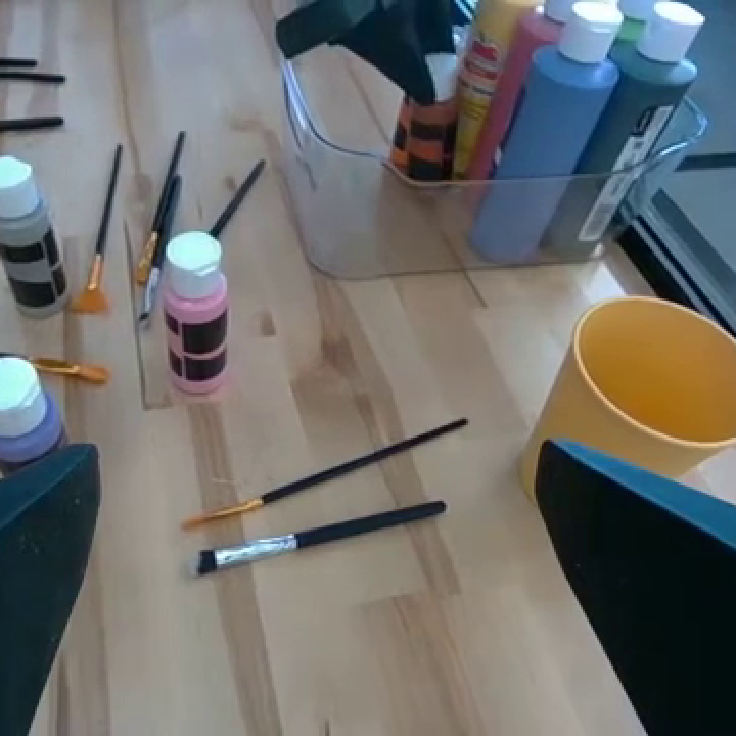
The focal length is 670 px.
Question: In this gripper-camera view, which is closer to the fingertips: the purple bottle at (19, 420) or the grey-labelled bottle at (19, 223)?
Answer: The purple bottle.

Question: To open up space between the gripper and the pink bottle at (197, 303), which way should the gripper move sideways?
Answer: Right.

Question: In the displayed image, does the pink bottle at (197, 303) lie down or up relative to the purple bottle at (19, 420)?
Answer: Up.

